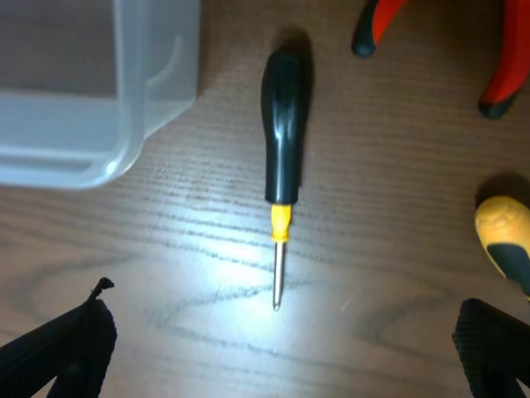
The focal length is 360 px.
1. Please say if the stubby yellow-and-black screwdriver at 521,252 is on the left or right of the tool.
right
2. Please say if the container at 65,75 is on the left or right of the tool.
left
3. How far in front of the tool tip does the stubby yellow-and-black screwdriver at 521,252 sit along the gripper's axis, ignoring sideways offset?
0.08 m
4. how far in front of the tool tip is the container, along the approach
0.13 m
